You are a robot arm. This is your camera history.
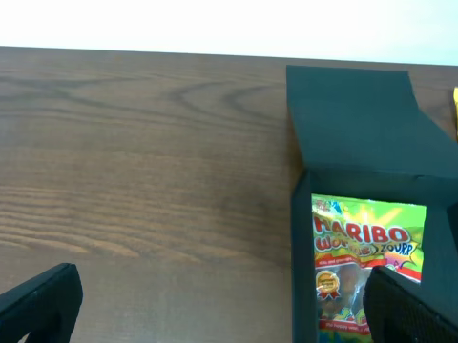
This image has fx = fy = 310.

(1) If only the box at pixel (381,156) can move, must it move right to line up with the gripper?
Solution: no
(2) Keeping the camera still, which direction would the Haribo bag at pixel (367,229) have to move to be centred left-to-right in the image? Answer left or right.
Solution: left
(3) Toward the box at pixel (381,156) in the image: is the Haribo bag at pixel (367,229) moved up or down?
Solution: up
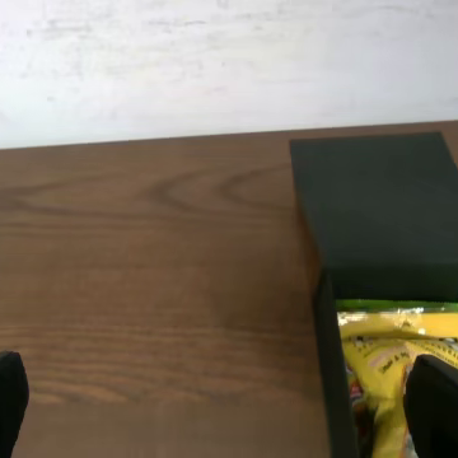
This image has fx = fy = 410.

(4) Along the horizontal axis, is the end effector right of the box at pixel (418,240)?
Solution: no
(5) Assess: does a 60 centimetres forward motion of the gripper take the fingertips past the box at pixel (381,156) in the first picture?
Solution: yes
